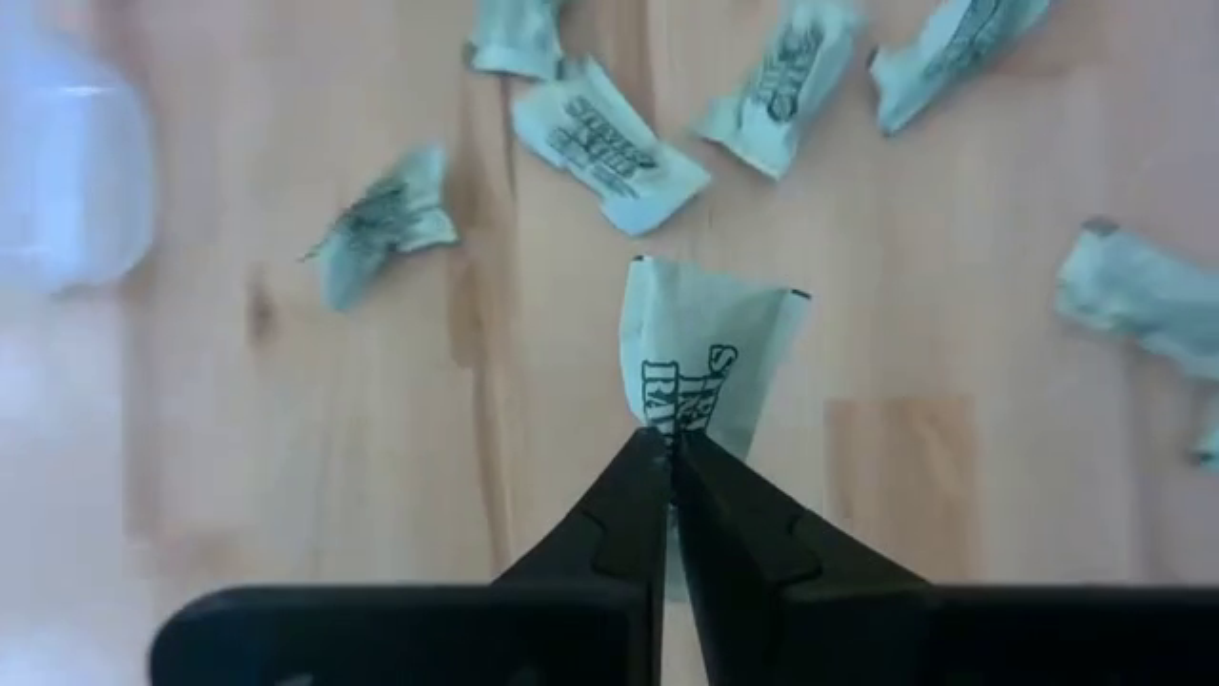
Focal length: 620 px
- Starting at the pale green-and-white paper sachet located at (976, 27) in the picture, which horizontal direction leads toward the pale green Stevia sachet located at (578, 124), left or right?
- Left
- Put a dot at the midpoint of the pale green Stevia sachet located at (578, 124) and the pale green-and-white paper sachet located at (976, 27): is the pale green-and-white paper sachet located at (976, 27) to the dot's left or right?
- Right
